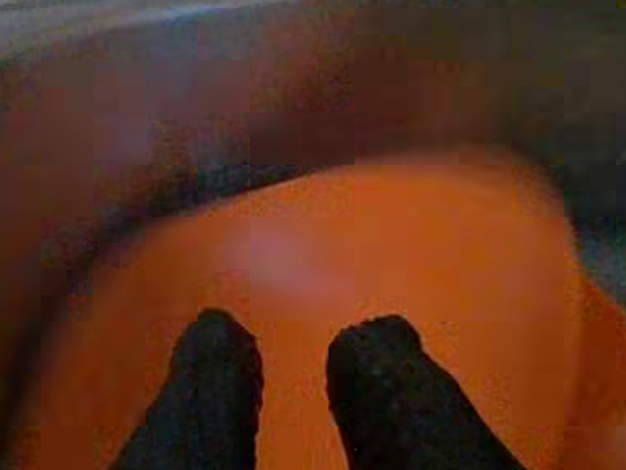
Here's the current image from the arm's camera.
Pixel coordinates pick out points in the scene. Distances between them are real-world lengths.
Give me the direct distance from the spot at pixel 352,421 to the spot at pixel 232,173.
0.259 meters.
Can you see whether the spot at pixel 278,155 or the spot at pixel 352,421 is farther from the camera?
The spot at pixel 278,155.
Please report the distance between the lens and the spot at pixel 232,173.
0.331 meters.
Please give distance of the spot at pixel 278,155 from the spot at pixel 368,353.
0.251 meters.
